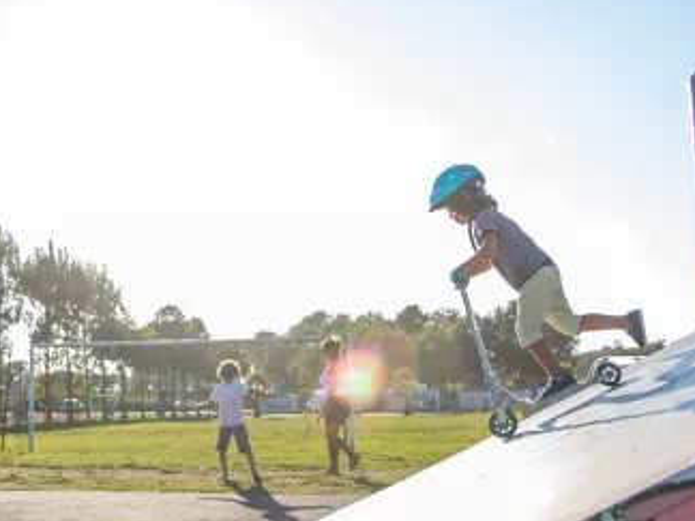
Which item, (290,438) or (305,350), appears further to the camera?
(305,350)

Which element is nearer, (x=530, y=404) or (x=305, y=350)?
(x=530, y=404)

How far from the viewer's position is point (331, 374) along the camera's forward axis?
46.0 ft

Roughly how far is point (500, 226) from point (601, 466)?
10.6 feet

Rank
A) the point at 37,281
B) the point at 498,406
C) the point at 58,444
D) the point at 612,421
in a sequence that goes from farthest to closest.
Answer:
the point at 37,281 > the point at 58,444 > the point at 498,406 > the point at 612,421

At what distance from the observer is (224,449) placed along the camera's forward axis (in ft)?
45.0

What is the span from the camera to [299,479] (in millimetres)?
14429

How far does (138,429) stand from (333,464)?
2536 centimetres

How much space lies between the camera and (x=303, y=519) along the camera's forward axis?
9622 millimetres

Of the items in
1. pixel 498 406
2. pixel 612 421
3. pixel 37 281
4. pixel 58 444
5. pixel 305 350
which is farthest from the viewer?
pixel 305 350

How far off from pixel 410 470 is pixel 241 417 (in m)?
3.51

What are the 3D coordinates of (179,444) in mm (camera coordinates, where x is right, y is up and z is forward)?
(-4649, -5085, 24494)

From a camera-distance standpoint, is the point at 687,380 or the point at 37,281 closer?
the point at 687,380

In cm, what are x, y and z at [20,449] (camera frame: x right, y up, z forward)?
(-850, -492, 2274)

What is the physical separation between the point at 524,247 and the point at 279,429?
31527 millimetres

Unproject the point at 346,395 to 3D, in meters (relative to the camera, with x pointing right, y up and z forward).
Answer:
(-0.04, -2.21, 14.79)

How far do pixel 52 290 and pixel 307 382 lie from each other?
2647 cm

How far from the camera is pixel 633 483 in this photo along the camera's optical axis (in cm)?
197

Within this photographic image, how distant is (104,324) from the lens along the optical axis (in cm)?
6098

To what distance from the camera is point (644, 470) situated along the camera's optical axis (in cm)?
204

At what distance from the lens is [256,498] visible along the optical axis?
11.7 meters

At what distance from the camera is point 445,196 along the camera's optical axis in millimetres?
5561

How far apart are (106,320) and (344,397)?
1981 inches
